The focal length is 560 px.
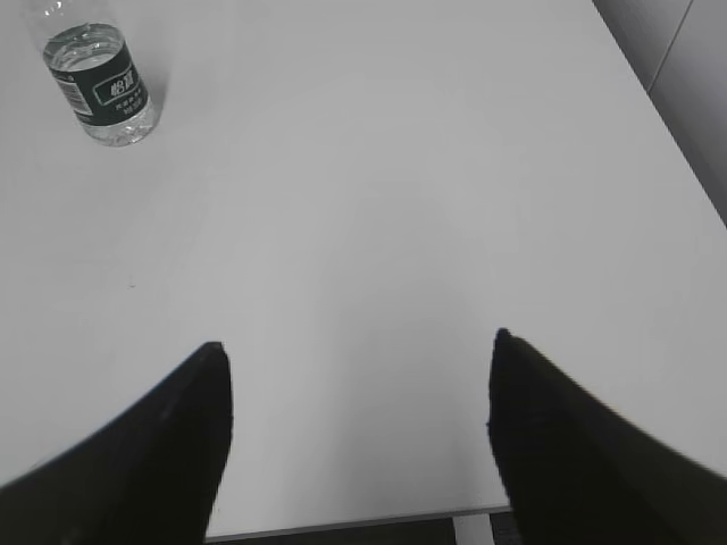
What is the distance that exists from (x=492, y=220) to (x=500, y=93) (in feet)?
0.49

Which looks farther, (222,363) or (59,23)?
(59,23)

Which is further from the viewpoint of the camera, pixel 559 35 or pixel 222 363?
pixel 559 35

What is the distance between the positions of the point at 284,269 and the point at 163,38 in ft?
1.03

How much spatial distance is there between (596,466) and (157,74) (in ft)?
1.79

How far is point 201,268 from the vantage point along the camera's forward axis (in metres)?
0.40

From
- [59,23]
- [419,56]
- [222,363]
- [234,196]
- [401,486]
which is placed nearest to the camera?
[222,363]

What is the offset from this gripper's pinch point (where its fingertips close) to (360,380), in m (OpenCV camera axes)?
(-0.002, 0.055, 0.227)

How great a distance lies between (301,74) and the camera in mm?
525

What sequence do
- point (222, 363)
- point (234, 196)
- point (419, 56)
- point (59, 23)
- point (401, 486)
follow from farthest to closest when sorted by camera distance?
1. point (419, 56)
2. point (234, 196)
3. point (59, 23)
4. point (401, 486)
5. point (222, 363)

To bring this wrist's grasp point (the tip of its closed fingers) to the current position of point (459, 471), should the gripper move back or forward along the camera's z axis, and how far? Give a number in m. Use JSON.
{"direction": "forward", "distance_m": 0.195}

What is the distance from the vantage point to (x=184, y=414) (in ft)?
0.29

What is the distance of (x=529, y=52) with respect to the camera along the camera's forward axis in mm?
537

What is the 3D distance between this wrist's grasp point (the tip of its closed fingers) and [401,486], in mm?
220

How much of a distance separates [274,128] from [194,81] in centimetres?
10.4

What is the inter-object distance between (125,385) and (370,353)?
0.15 meters

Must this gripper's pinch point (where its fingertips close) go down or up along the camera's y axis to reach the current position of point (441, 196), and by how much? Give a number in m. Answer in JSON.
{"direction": "up", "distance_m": 0.068}

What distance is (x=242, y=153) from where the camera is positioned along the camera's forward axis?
18.35 inches

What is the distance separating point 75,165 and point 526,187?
0.37 m

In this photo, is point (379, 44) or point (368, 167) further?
point (379, 44)

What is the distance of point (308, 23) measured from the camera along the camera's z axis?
1.879 feet

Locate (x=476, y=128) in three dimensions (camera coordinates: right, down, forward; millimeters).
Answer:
(94, -105, 478)

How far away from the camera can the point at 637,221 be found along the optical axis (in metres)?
0.42

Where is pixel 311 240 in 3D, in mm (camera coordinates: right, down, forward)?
(-40, -9, 413)

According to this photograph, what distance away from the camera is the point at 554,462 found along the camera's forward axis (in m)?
0.09

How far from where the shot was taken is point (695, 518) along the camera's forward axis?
0.199ft

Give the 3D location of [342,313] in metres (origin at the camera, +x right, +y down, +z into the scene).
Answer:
(-0.016, 0.042, 0.376)
